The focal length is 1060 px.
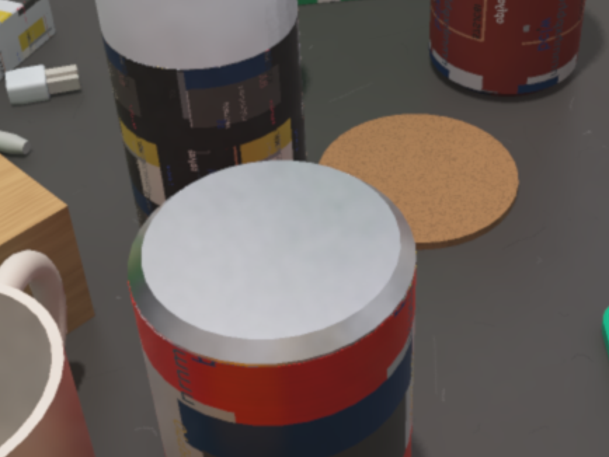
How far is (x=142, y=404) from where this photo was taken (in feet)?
1.232

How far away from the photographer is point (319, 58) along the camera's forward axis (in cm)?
53.1

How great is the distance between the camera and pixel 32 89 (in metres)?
0.506

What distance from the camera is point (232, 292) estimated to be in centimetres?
25.9

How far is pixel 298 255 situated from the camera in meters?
0.268

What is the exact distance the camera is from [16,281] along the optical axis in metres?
0.324

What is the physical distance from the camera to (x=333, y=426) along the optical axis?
26.8cm

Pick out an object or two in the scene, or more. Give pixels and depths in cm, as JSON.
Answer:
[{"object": "can", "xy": [281, 366], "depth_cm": 24.8}, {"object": "coaster", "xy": [431, 174], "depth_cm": 45.3}, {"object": "plug", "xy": [39, 83], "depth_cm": 50.6}]
